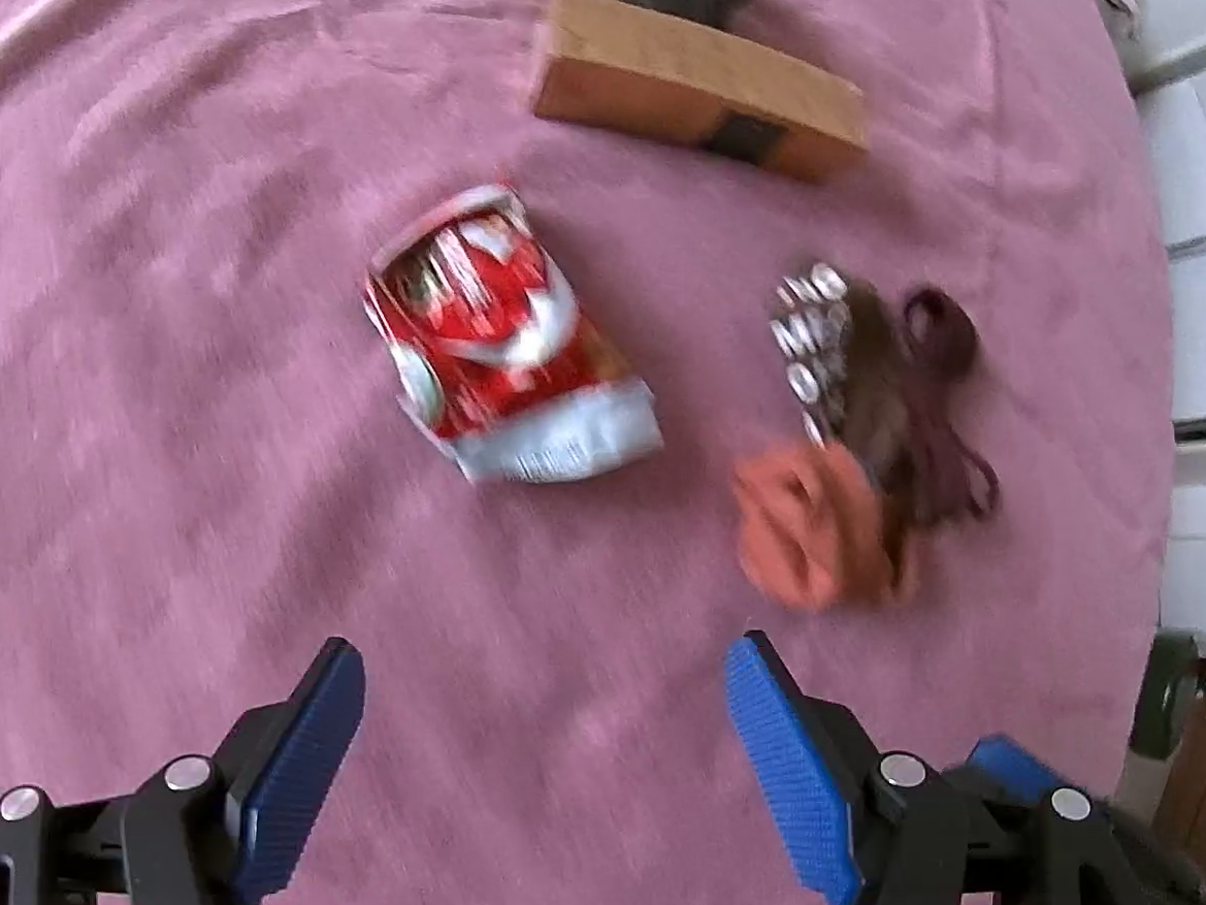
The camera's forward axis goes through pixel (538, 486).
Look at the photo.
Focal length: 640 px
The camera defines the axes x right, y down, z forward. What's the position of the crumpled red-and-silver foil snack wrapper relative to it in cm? (-0.9, -3.5, 16.0)
